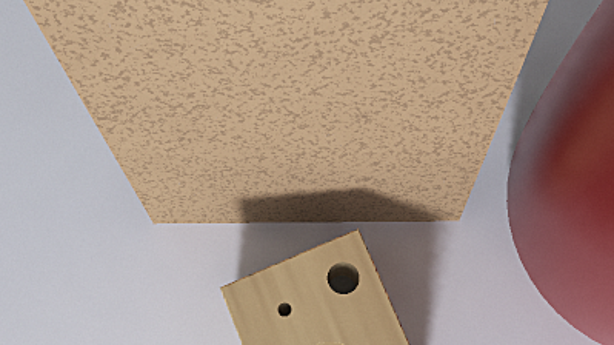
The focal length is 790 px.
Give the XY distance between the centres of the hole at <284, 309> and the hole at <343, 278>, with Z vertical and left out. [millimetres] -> ~22 millimeters.
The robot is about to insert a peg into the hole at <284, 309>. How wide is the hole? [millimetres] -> ~5 millimeters.
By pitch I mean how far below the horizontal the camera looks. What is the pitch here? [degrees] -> ~76 degrees.
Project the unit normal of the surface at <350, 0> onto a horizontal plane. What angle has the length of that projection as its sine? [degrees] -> ~79 degrees.
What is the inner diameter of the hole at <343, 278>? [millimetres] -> ~11 millimeters.
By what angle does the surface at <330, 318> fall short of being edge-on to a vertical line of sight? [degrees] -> ~90 degrees.
